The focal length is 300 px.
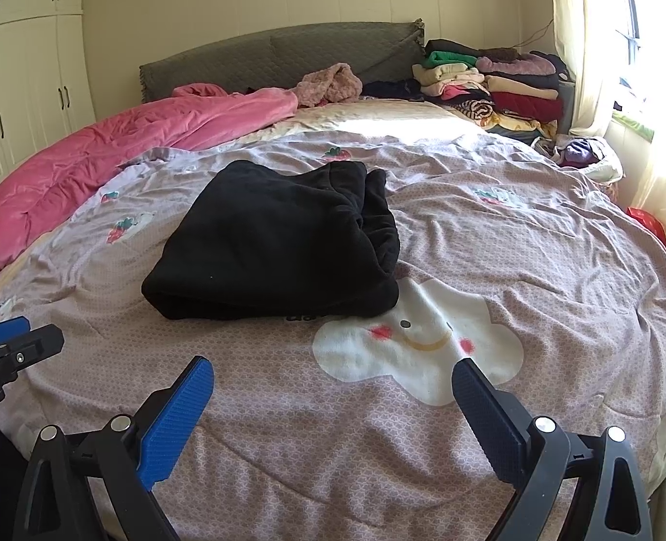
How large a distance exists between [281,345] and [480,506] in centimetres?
17.2

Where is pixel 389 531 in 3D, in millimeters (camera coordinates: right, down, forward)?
(31, 139, 111)

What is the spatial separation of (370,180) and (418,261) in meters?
0.110

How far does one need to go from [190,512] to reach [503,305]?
0.894 ft

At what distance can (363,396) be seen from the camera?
0.173 m

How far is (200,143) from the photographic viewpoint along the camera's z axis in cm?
88.8

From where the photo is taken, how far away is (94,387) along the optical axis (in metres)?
0.174

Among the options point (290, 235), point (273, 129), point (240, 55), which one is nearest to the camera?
point (290, 235)

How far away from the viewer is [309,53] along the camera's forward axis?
5.553 ft

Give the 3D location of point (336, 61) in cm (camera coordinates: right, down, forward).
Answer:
(2.8, -145.4, 169.9)

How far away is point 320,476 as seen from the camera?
137 mm

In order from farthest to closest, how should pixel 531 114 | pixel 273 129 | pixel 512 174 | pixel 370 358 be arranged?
pixel 531 114, pixel 273 129, pixel 512 174, pixel 370 358

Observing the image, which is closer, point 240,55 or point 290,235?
point 290,235

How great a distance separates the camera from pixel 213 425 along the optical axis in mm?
162

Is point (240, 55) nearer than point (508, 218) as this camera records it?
No

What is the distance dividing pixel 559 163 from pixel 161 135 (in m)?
1.737

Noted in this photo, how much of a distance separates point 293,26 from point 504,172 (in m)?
2.099

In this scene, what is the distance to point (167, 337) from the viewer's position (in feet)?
0.708

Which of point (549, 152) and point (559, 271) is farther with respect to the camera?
point (549, 152)

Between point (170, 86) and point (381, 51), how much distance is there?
5.365 feet

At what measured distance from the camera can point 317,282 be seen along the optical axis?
0.206m

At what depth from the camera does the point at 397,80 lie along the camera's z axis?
5.619 ft

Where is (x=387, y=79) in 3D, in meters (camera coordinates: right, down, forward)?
(0.370, -1.310, 1.717)
